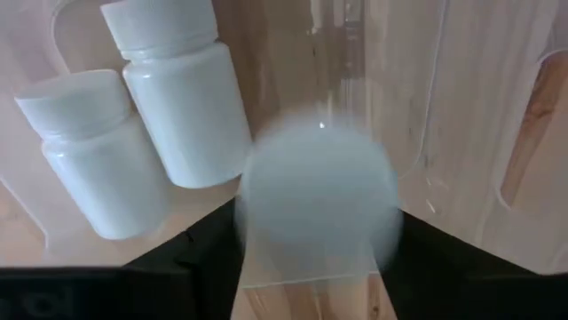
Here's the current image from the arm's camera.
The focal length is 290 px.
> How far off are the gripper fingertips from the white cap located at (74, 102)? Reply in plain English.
It measures 4 inches.
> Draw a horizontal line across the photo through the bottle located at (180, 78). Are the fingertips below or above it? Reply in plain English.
In the photo, the fingertips are below the bottle located at (180, 78).
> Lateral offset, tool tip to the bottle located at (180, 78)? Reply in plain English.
2 inches to the left, roughly.
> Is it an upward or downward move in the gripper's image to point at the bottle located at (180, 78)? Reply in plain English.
I'd say up.
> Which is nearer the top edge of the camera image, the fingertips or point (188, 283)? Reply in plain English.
The fingertips are nearer the top of the camera image than point (188, 283).
